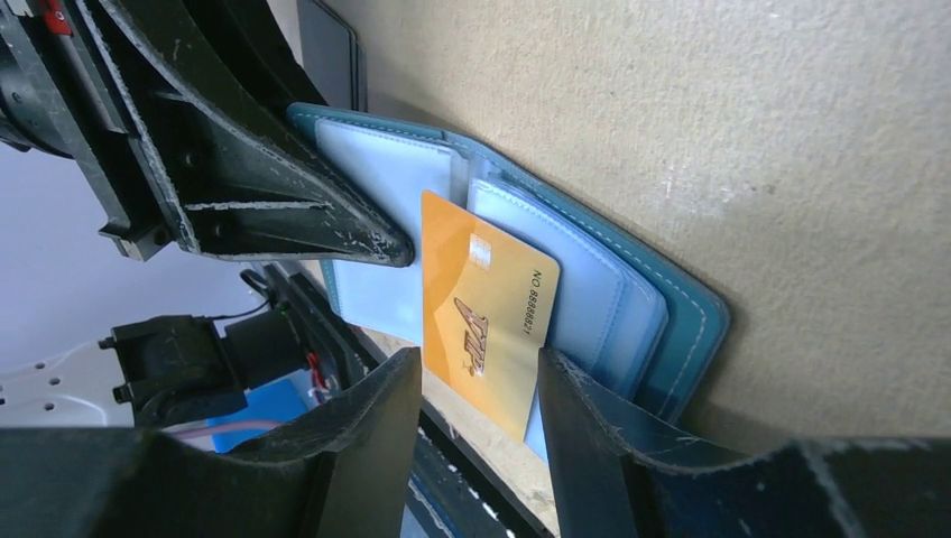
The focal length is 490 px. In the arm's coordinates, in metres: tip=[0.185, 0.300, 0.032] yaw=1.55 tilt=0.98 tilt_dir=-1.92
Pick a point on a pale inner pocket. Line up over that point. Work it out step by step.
Pale inner pocket: pixel (583, 280)
Going straight down, the gripper lands at: (515, 344)
Error right in the image ~ 0.021 m
Error up in the image ~ 0.032 m
Image right, in the arm's axes = (cos(yaw), sin(yaw)) = (cos(1.55), sin(1.55)) = (0.021, 1.000)
Image up, in the arm's axes = (-sin(yaw), cos(yaw)) = (-1.000, 0.021)
Move = error right * image right + error up * image up = 0.021 * (0.021, 1.000) + 0.032 * (-1.000, 0.021) = (-0.032, 0.022) m
Target = tip + move = (0.185, 0.300) + (-0.032, 0.022) = (0.153, 0.322) m
Length of the move = sqrt((-0.032)**2 + 0.022**2) = 0.039 m
Lined up before the move (within 0.02 m)? 0.039 >= 0.02, so no
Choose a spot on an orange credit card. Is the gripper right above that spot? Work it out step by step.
Orange credit card: pixel (485, 308)
Going straight down, the gripper lands at: (515, 344)
Error right in the image ~ -0.014 m
Error up in the image ~ 0.007 m
Image right, in the arm's axes = (cos(yaw), sin(yaw)) = (cos(1.55), sin(1.55)) = (0.021, 1.000)
Image up, in the arm's axes = (-sin(yaw), cos(yaw)) = (-1.000, 0.021)
Move = error right * image right + error up * image up = -0.014 * (0.021, 1.000) + 0.007 * (-1.000, 0.021) = (-0.007, -0.014) m
Target = tip + move = (0.185, 0.300) + (-0.007, -0.014) = (0.178, 0.286) m
Length of the move = sqrt((-0.007)**2 + (-0.014)**2) = 0.016 m
Lined up (within 0.02 m)? 0.016 < 0.02, so yes
